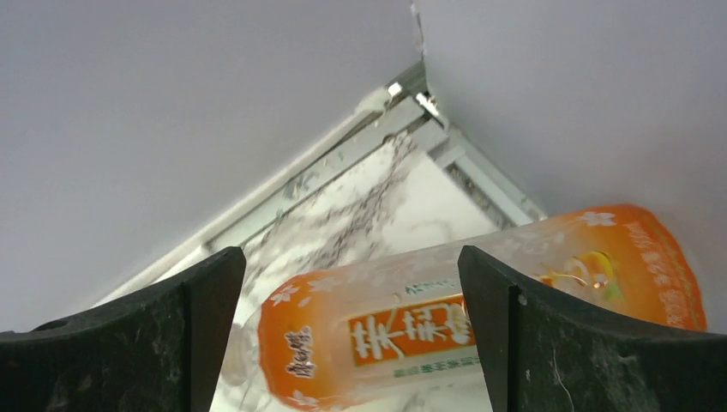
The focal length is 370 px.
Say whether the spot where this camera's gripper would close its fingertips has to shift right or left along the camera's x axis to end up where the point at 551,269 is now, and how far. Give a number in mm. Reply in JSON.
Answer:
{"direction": "right", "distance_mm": 84}

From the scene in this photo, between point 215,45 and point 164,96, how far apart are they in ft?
0.129

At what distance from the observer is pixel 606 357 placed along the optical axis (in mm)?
60

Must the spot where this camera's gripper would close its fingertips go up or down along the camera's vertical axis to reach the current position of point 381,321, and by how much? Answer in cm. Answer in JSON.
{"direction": "down", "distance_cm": 2.7}

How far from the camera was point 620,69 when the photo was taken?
5.52 inches

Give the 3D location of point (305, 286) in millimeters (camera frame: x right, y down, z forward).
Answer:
(-27, 35, 169)

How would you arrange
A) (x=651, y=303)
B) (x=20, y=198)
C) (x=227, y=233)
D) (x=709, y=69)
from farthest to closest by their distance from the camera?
1. (x=227, y=233)
2. (x=20, y=198)
3. (x=651, y=303)
4. (x=709, y=69)

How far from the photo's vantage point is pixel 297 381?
152 mm

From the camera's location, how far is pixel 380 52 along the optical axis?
0.858 feet

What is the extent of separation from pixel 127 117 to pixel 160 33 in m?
0.049

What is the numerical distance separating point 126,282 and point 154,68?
0.555ft

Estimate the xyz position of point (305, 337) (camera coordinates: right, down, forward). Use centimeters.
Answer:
(-2.5, 5.4, 15.4)

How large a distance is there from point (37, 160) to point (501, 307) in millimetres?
226

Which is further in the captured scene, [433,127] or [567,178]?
[433,127]

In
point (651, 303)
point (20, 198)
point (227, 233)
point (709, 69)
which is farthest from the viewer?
point (227, 233)

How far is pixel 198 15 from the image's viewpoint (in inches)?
7.10

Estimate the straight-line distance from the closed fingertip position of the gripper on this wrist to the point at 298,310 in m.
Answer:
0.036

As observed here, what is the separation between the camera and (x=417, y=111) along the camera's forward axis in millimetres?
279

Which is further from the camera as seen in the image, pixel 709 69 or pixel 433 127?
pixel 433 127

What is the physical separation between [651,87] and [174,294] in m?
0.170

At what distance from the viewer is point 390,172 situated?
0.251 meters

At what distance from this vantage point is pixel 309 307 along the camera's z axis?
6.28 inches

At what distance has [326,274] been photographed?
6.88 inches

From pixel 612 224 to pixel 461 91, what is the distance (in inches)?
5.53

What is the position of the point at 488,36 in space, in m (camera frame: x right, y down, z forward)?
(0.067, -0.094, 0.202)

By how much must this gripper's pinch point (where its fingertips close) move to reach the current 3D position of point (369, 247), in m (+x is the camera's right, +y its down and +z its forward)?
(0.009, 0.006, 0.084)
